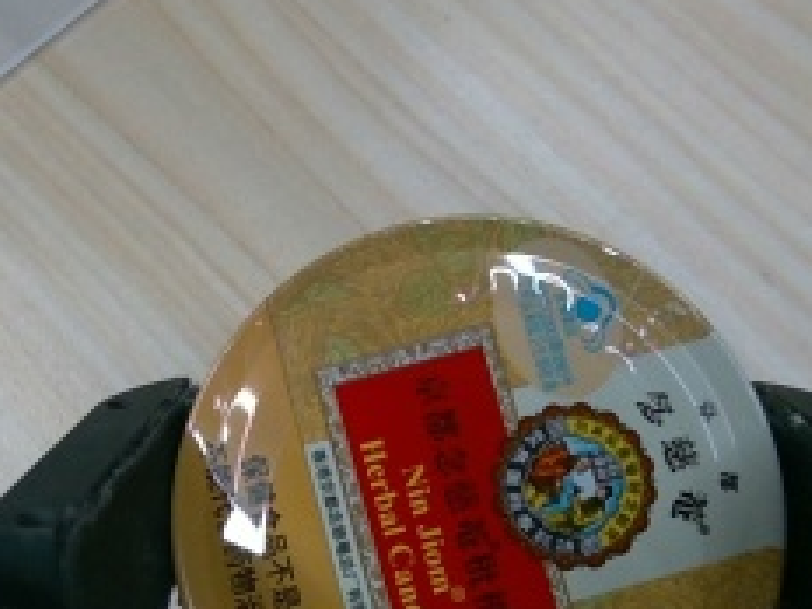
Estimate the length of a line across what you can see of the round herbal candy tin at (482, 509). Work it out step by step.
Real size ≈ 6.3 cm
Edge pixels: (176, 509), (782, 509)
Size in the image = 782 − 176 = 606 px
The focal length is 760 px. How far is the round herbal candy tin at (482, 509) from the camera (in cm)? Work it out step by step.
Distance from the camera = focal length × real size ÷ size in the image = 760 × 6.3 ÷ 606 = 7.9 cm
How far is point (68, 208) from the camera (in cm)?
14.8
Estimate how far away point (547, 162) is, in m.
0.151
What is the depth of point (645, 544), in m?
0.078
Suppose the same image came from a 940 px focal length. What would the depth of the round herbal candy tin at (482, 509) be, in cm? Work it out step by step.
Distance from the camera = focal length × real size ÷ size in the image = 940 × 6.3 ÷ 606 = 9.8 cm
